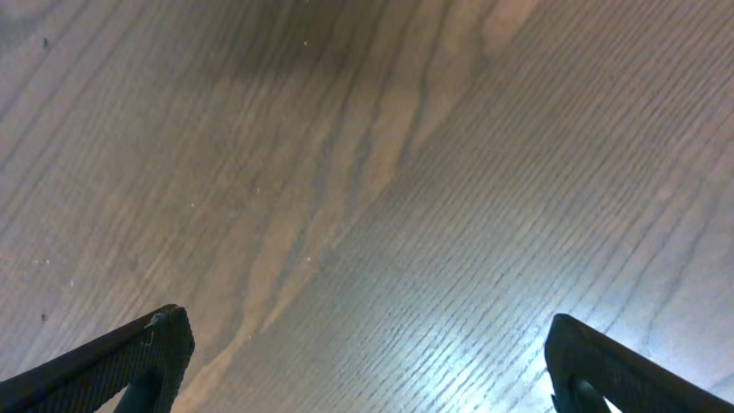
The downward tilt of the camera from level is 79 deg.
